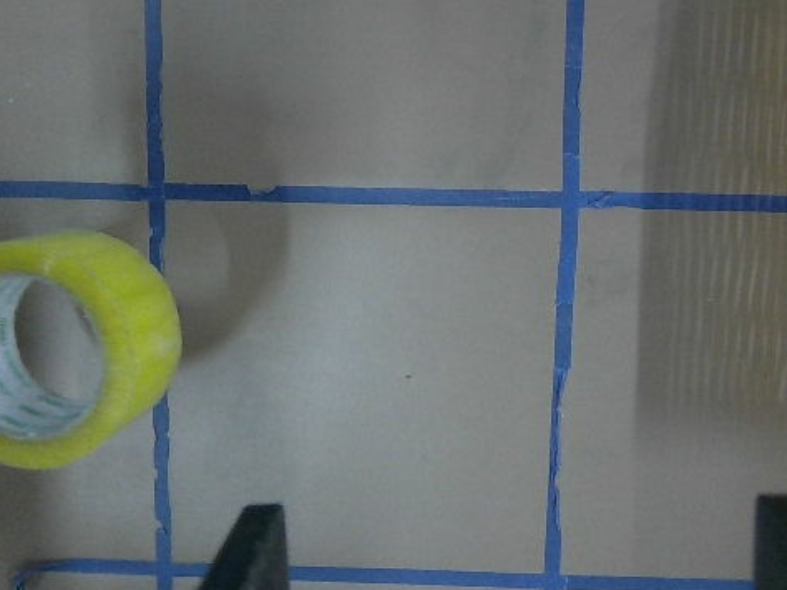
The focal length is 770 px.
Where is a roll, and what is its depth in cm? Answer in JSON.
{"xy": [17, 421], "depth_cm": 36.9}
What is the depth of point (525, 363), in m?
0.461
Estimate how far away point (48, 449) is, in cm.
36.3
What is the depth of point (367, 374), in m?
0.464
